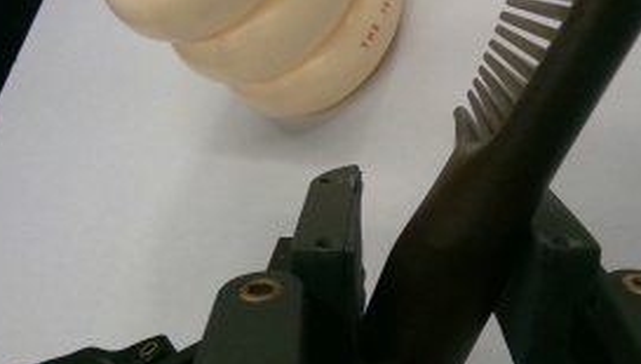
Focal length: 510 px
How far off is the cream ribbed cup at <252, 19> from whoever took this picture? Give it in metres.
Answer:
The z-distance from the camera to the cream ribbed cup at <252, 19> is 0.204 m.
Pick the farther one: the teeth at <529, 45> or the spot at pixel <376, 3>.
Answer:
Out of the teeth at <529, 45> and the spot at pixel <376, 3>, the one further from the camera is the spot at pixel <376, 3>.
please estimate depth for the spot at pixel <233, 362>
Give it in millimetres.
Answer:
The camera sees the spot at pixel <233, 362> at a depth of 61 mm.
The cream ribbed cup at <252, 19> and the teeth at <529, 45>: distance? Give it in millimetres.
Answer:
The distance of the cream ribbed cup at <252, 19> from the teeth at <529, 45> is about 143 mm.
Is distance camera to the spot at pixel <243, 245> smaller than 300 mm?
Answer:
yes
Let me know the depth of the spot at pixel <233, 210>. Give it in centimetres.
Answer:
The spot at pixel <233, 210> appears at a camera distance of 26.7 cm.
